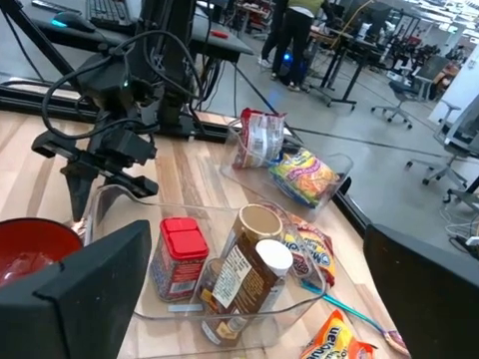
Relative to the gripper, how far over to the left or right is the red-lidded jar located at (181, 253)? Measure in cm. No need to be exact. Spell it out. Seven centimetres to the left
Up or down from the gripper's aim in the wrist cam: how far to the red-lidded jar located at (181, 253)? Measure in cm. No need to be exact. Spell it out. Fifteen centimetres down
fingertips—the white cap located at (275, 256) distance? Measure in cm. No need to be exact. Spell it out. Twenty-seven centimetres
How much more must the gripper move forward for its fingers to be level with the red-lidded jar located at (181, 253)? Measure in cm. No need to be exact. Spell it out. Twenty-two centimetres
